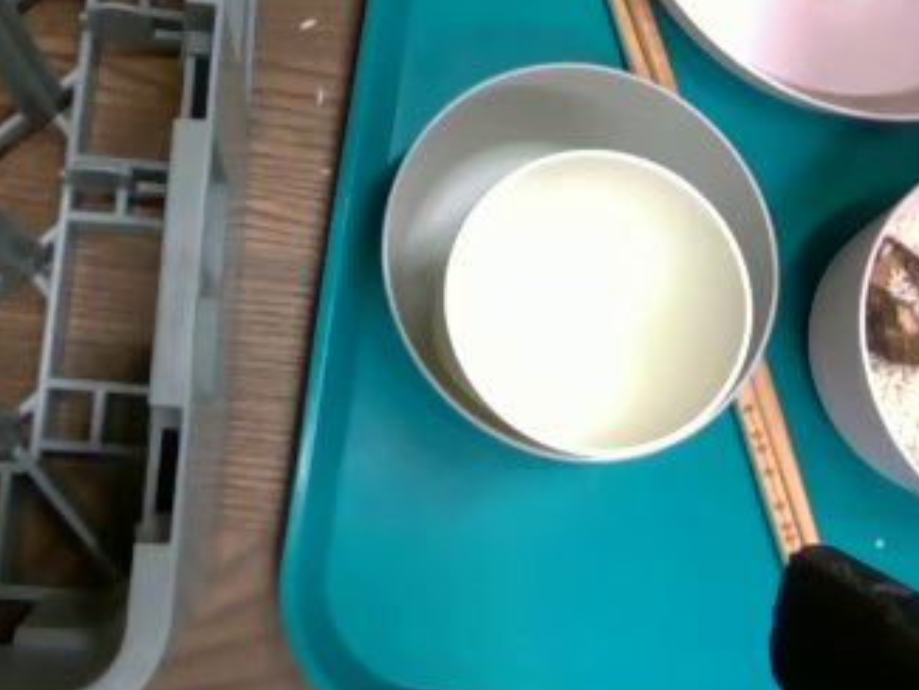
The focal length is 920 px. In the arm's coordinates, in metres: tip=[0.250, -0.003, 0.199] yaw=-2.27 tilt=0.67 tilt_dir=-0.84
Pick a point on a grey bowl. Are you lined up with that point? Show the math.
Grey bowl: pixel (552, 108)
Spot straight below the gripper: (268, 493)
Error right in the picture ≈ 0.085 m
Error up in the picture ≈ 0.118 m
Picture right, in the arm's axes = (cos(yaw), sin(yaw)) = (cos(-2.27), sin(-2.27)) = (-0.644, -0.765)
Picture up, in the arm's axes = (-sin(yaw), cos(yaw)) = (0.765, -0.644)
Move = error right * picture right + error up * picture up = 0.085 * (-0.644, -0.765) + 0.118 * (0.765, -0.644) = (0.036, -0.141) m
Goal = tip + move = (0.250, -0.003) + (0.036, -0.141) = (0.286, -0.144) m
Distance to move = sqrt(0.036^2 + (-0.141)^2) = 0.146 m
Lined up (within 0.02 m)? 0.146 >= 0.02, so no
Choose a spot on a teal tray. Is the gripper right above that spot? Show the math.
Teal tray: pixel (527, 595)
Spot straight below the gripper: (268, 493)
Error right in the picture ≈ 0.084 m
Error up in the picture ≈ -0.033 m
Picture right, in the arm's axes = (cos(yaw), sin(yaw)) = (cos(-2.27), sin(-2.27)) = (-0.644, -0.765)
Picture up, in the arm's axes = (-sin(yaw), cos(yaw)) = (0.765, -0.644)
Move = error right * picture right + error up * picture up = 0.084 * (-0.644, -0.765) + (-0.033) * (0.765, -0.644) = (-0.079, -0.043) m
Goal = tip + move = (0.250, -0.003) + (-0.079, -0.043) = (0.171, -0.046) m
Distance to move = sqrt((-0.079)^2 + (-0.043)^2) = 0.090 m
Lined up (within 0.02 m)? 0.090 >= 0.02, so no
